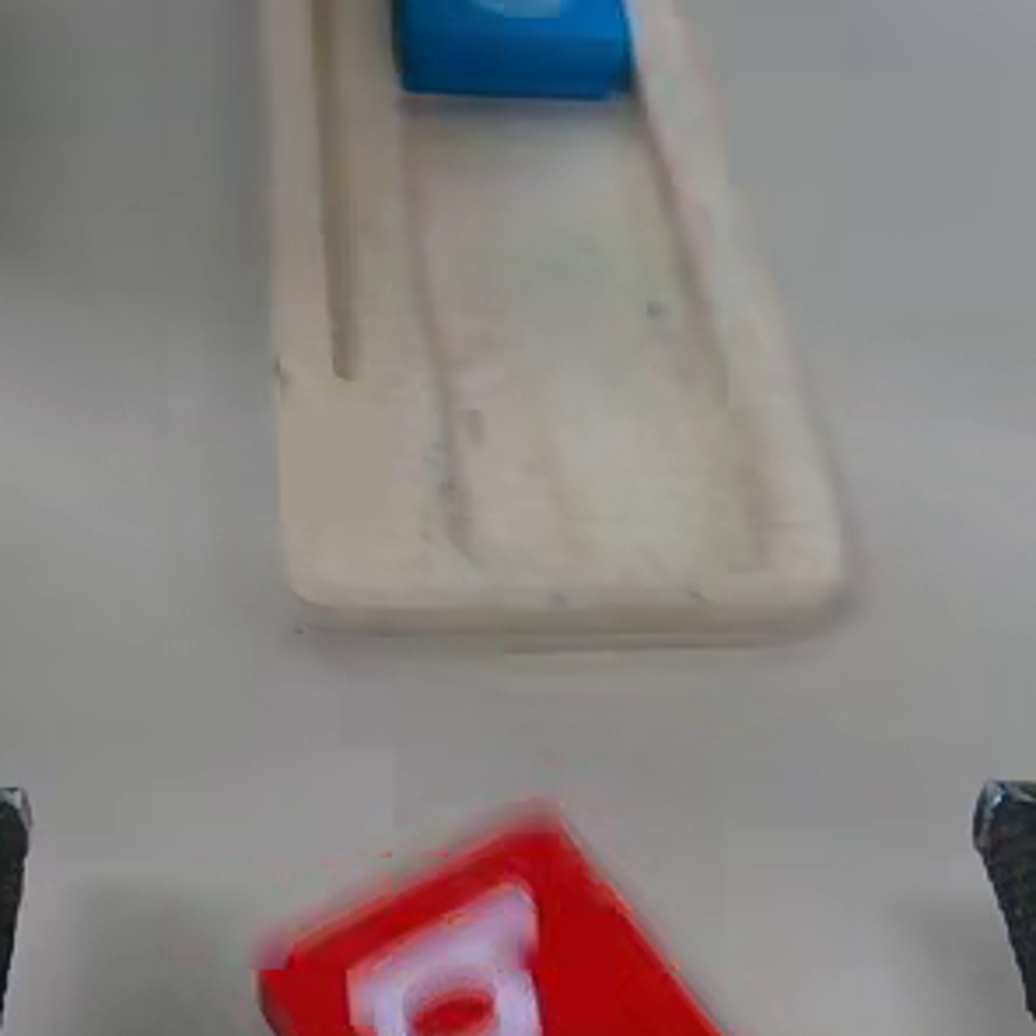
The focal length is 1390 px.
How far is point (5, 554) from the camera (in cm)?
14.4
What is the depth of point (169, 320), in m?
0.165
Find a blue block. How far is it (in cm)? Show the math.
Position in the image: (505, 5)
Opposite edges: (397, 7), (624, 7)
Size in the image = 624 - 397 = 227 px
True size: about 3.1 cm
Distance = focal length * true size / size in the image = 1390 * 3.1 / 227 = 19.0 cm
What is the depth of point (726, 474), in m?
0.156
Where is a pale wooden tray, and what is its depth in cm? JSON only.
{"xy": [544, 428], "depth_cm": 15.8}
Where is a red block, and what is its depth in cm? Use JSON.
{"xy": [488, 1030], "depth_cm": 11.7}
